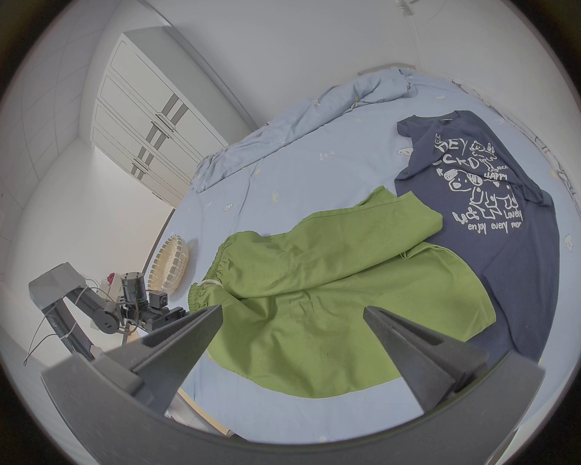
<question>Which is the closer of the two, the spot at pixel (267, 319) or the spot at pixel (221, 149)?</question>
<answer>The spot at pixel (267, 319)</answer>
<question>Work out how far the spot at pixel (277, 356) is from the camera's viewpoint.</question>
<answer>8 inches</answer>
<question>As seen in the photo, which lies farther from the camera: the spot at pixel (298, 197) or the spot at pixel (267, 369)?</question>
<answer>The spot at pixel (298, 197)</answer>
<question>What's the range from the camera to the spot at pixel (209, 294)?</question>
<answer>10 inches</answer>
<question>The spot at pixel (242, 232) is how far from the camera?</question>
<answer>15 inches</answer>
